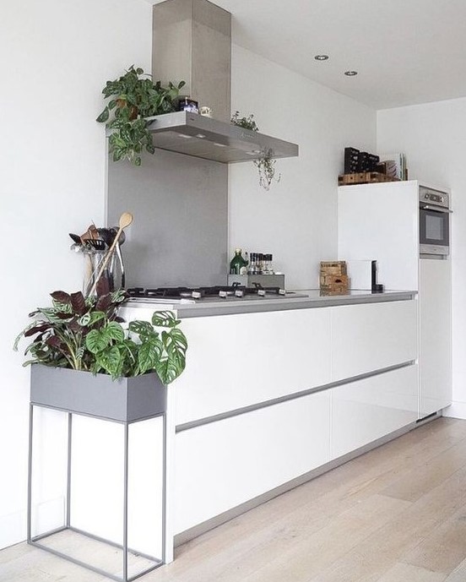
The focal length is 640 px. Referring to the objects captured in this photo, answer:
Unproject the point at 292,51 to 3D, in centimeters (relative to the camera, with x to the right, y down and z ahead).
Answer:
(36, -145, 389)

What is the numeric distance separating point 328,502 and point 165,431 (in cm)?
110

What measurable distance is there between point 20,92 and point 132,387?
1279 millimetres

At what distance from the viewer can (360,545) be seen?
2613 mm

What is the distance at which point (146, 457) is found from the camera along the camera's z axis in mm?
2453

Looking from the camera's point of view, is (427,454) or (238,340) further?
(427,454)

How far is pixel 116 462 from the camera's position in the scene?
2.52 meters

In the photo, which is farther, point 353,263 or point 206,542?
point 353,263

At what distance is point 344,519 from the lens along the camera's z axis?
9.46ft

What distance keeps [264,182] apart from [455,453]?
2.04 m

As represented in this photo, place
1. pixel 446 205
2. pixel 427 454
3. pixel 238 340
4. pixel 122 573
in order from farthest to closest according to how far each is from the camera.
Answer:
pixel 446 205 → pixel 427 454 → pixel 238 340 → pixel 122 573

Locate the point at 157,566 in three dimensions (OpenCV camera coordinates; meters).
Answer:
(-0.28, 1.03, 2.41)

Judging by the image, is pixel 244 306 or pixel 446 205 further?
pixel 446 205

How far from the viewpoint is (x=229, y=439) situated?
2764 mm

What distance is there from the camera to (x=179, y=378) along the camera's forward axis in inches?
98.3

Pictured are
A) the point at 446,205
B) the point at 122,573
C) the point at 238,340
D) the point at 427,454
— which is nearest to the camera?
the point at 122,573

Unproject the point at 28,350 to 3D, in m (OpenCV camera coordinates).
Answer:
(-0.82, 0.24, 2.58)

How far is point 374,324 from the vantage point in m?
3.91

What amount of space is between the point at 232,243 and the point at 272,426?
3.92ft

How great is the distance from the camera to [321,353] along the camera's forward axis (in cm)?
338

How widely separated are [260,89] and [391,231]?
137cm

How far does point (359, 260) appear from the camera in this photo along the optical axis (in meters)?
4.59

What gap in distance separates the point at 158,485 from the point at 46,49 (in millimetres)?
1832
